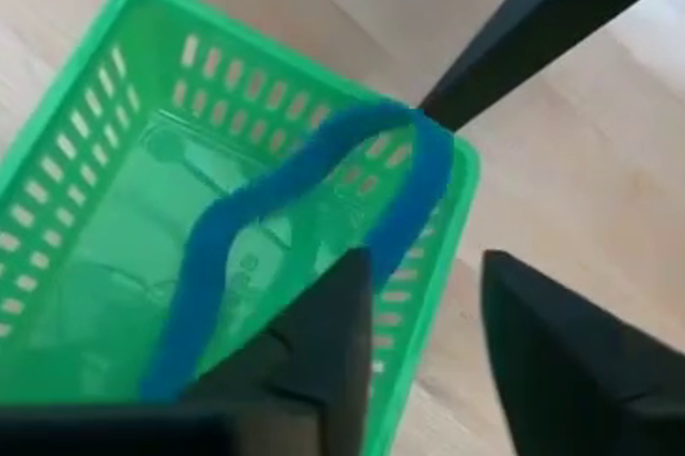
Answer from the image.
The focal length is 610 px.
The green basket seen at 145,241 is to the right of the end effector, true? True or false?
False.
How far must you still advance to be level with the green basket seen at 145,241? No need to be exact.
About 3 in.
